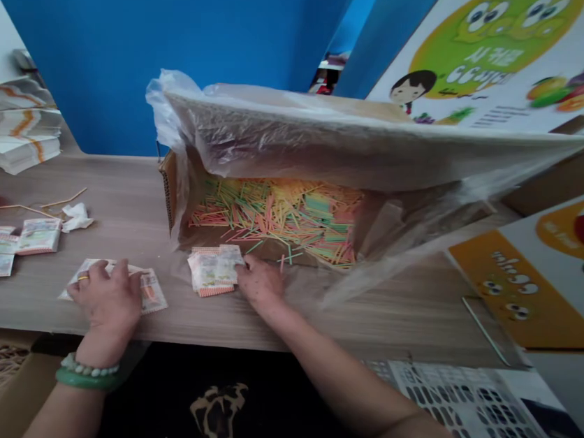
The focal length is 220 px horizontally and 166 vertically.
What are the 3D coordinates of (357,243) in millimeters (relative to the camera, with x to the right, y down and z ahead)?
(130, 71, 543)

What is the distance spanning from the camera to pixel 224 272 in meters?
0.391

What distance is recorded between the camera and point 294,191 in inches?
20.54

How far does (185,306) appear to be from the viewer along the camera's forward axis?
321 mm

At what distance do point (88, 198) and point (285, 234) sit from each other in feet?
1.597

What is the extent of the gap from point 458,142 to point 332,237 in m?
0.313

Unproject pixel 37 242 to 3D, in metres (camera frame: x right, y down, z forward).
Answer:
(-0.461, 0.051, 0.276)

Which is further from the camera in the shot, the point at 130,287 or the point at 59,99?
the point at 59,99

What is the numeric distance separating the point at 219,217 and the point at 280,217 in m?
0.136

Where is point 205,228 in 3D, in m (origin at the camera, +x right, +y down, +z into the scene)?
(-0.181, 0.025, 0.445)

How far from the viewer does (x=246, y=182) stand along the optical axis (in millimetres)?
514

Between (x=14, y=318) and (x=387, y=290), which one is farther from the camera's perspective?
(x=387, y=290)

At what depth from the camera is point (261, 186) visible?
1.704 feet

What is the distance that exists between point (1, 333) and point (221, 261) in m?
0.461

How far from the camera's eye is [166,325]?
11.44 inches

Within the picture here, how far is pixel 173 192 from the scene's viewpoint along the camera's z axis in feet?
0.851

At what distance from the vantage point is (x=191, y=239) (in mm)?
412

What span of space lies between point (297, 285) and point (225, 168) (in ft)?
1.085

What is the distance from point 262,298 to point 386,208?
244 mm

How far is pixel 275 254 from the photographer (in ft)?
1.537

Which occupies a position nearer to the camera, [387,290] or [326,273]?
[326,273]
